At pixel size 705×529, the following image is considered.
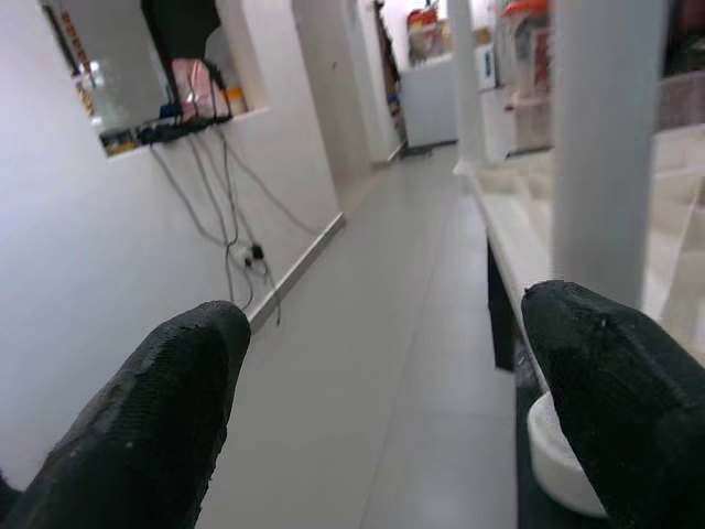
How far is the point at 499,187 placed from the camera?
1.886ft

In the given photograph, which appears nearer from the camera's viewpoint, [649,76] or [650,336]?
[650,336]

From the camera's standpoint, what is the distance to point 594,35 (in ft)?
0.42

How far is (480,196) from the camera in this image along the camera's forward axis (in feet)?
1.81

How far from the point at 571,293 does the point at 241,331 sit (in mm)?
67

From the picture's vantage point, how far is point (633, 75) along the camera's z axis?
130 mm

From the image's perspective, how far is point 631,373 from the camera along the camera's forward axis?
65 mm

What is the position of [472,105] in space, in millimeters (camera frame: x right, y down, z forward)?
(148, -206, 572)

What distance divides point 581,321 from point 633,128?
9.1 centimetres

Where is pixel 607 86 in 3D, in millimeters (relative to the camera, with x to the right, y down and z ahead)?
(75, -54, 133)

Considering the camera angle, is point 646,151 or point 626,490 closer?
point 626,490

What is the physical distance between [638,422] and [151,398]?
0.07 metres

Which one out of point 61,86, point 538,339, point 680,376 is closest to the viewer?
point 680,376

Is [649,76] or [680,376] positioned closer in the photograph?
[680,376]

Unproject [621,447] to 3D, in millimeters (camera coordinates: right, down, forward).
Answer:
(39, 27, 65)

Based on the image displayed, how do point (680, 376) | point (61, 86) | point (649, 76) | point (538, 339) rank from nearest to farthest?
1. point (680, 376)
2. point (538, 339)
3. point (649, 76)
4. point (61, 86)

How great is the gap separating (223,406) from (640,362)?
2.69 inches

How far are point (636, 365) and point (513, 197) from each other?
1.672 ft

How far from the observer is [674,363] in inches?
2.45

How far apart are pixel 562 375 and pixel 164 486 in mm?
68

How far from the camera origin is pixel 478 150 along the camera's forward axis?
1.959ft

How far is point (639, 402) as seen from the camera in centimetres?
6.3

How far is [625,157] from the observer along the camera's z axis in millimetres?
140
